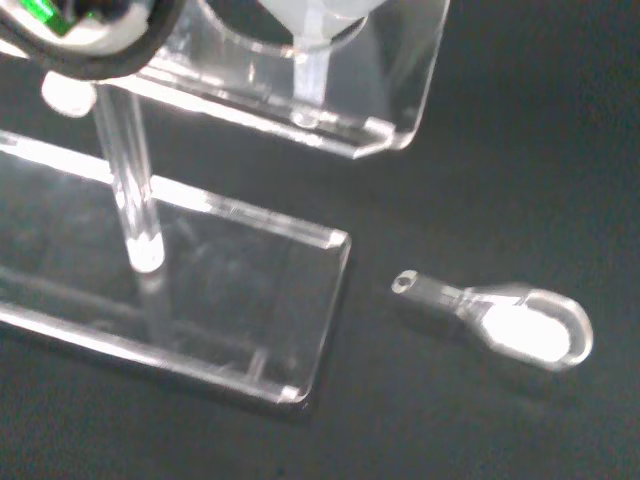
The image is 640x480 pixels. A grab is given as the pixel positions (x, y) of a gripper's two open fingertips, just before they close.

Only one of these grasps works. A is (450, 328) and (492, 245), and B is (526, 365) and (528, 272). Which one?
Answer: B

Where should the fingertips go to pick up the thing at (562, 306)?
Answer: [[502, 368], [560, 269]]

